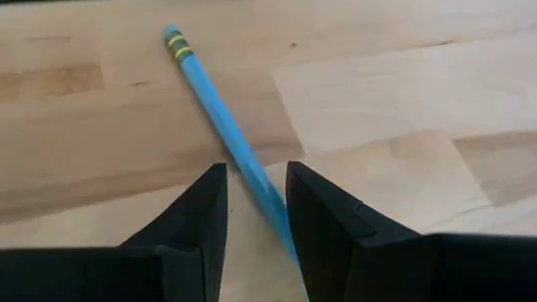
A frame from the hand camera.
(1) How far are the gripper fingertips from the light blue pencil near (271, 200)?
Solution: It's 1.3 cm.
